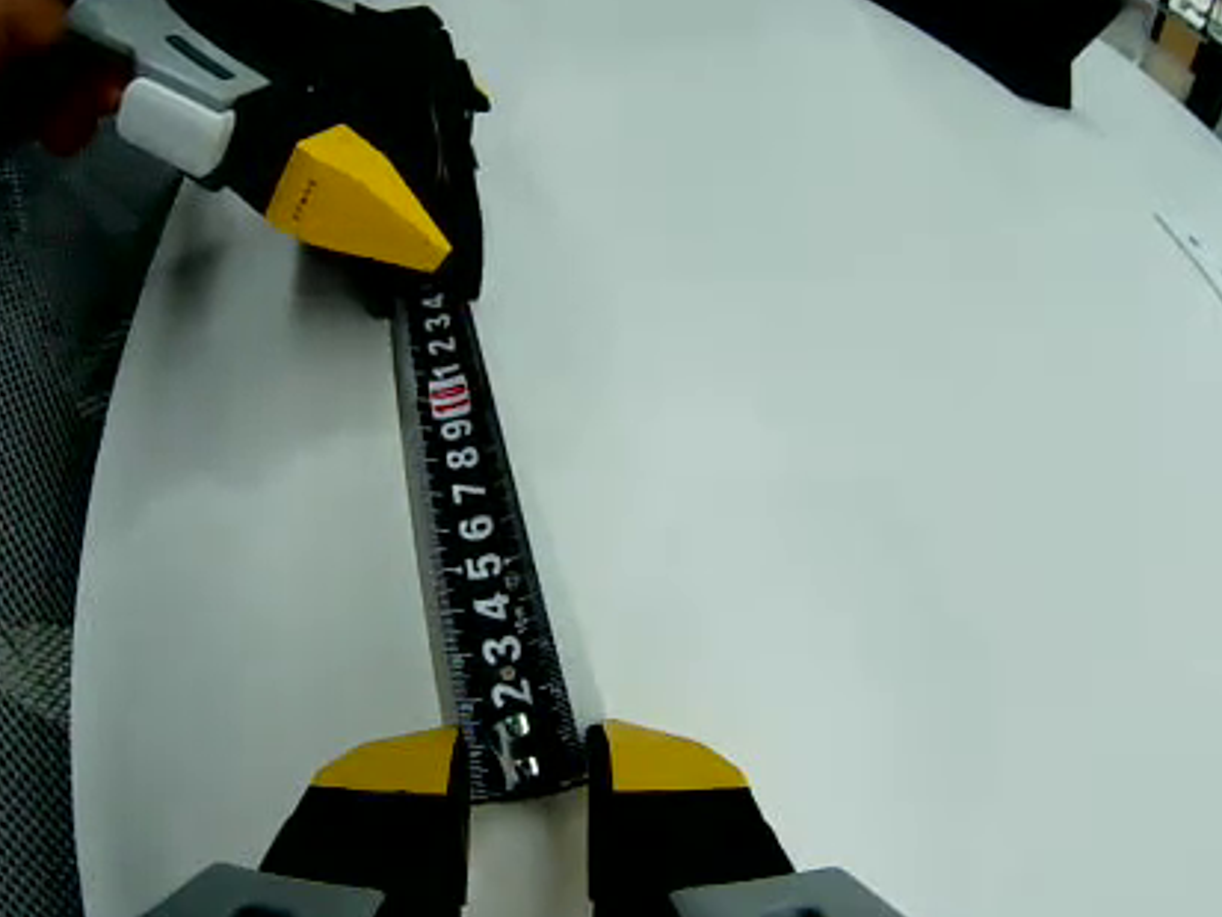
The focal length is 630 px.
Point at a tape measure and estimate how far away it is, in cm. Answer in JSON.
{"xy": [495, 643], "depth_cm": 11.8}
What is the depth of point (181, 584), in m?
0.148
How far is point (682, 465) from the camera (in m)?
0.157
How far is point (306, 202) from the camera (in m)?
0.160
